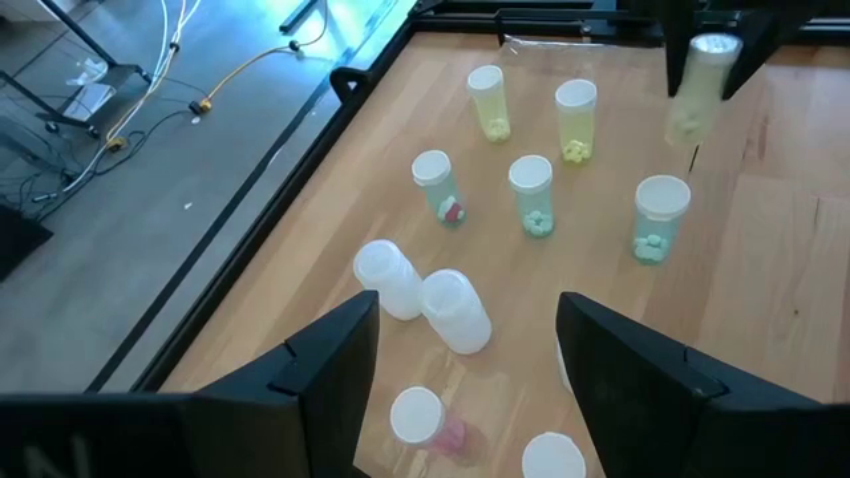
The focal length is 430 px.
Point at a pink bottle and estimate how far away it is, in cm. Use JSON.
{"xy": [429, 429], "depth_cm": 20.4}
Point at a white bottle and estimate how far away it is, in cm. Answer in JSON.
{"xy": [453, 310], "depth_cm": 23.6}
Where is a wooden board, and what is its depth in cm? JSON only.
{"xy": [745, 296], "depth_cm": 38.2}
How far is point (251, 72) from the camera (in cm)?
263.6
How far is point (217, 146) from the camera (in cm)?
231.0
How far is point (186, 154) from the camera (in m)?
2.356
